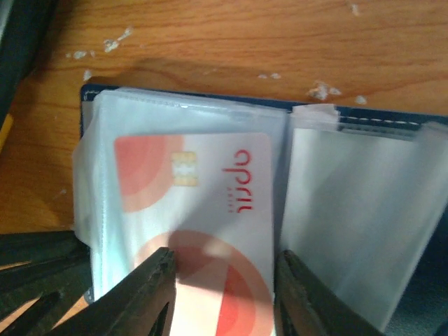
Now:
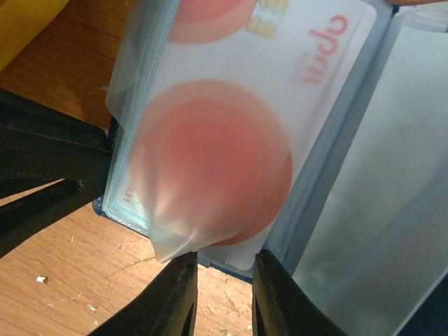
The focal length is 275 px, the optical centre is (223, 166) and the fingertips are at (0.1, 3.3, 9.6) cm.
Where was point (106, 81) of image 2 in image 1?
[63, 186]
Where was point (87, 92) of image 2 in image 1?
[52, 198]
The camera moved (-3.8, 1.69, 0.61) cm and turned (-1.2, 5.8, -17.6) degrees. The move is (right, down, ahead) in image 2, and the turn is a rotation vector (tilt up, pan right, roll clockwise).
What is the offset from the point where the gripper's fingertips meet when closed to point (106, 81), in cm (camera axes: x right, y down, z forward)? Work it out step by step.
In image 1: (63, 186)
Lens distortion: small
With the camera's turn undone = (63, 186) rotated by (1.2, -5.8, 17.6) degrees = (26, 124)
Parallax in x = 26 − 106 = -80 px
Pixels from centre = 26 − 223 = -197 px
Depth = (focal length × move right − pixels from centre × move ahead) ÷ parallax = (275 × (-3.8) − (-197) × 0.61) ÷ (-80) = (-1045 − (-120.17)) ÷ (-80) = -924.83 ÷ (-80) = 11.6 cm
Right of the camera = (x − centre x) × depth ÷ focal length = (106 − 223) × 11.6 ÷ 275 = -4.9 cm
Down from the camera = (y − centre y) × depth ÷ focal length = (81 − 166) × 11.6 ÷ 275 = -3.6 cm
From the fingertips = (right, down, depth) − fingertips = (-4.9, -3.6, 11.6) − (0.1, 3.3, 9.6) = (-5.0, -6.9, 2.0) cm
Is that point where the fingertips would close? no
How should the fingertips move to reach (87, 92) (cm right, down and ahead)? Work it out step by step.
In image 1: (52, 198)
Lens distortion: small
With the camera's turn undone = (52, 198) rotated by (1.2, -5.8, 17.6) degrees = (10, 133)
Parallax in x = 10 − 87 = -77 px
Pixels from centre = 10 − 223 = -213 px
Depth = (focal length × move right − pixels from centre × move ahead) ÷ parallax = (275 × (-3.8) − (-213) × 0.61) ÷ (-77) = (-1045 − (-129.93)) ÷ (-77) = -915.07 ÷ (-77) = 11.9 cm
Right of the camera = (x − centre x) × depth ÷ focal length = (87 − 223) × 11.9 ÷ 275 = -5.9 cm
Down from the camera = (y − centre y) × depth ÷ focal length = (92 − 166) × 11.9 ÷ 275 = -3.2 cm
From the fingertips = (right, down, depth) − fingertips = (-5.9, -3.2, 11.9) − (0.1, 3.3, 9.6) = (-6.0, -6.5, 2.3) cm
Is that point where the fingertips would close? no
